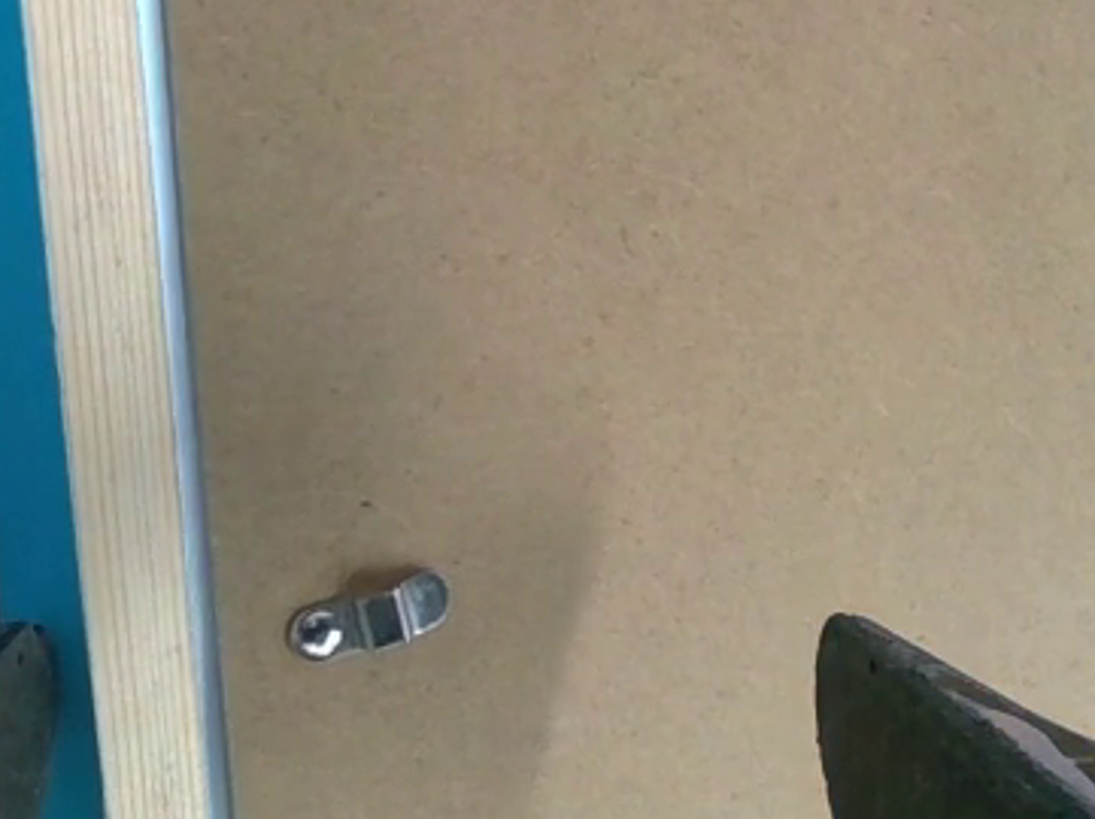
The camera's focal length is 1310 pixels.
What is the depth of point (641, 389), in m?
0.19
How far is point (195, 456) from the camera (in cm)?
15.6
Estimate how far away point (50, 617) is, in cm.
15.2
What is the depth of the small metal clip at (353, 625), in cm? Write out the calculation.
Real size: about 2.2 cm
Opposite edges: (293, 644), (447, 596)
Size in pixels = sqrt((447 - 293)^2 + (644 - 596)^2) = 161 px
Distance = focal length * real size / size in pixels = 1310 * 2.2 / 161 = 17.9 cm
